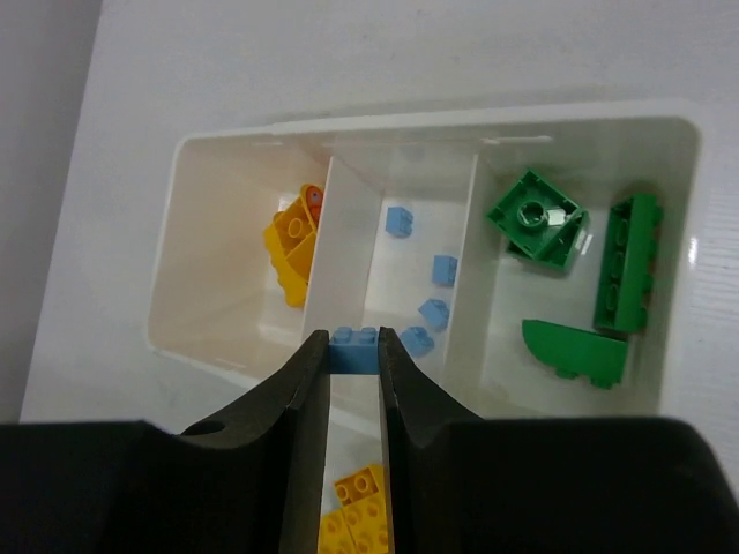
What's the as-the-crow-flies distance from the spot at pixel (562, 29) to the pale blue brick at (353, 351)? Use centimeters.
24.2 cm

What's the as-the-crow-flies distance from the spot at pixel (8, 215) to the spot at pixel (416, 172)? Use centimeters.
58.5 cm

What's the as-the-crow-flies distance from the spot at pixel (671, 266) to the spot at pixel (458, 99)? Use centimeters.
18.2 cm

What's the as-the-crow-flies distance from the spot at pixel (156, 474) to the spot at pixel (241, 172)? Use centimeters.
31.7 cm

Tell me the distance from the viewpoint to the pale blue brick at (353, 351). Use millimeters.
139 mm

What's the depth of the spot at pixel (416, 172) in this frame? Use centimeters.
26.1 cm

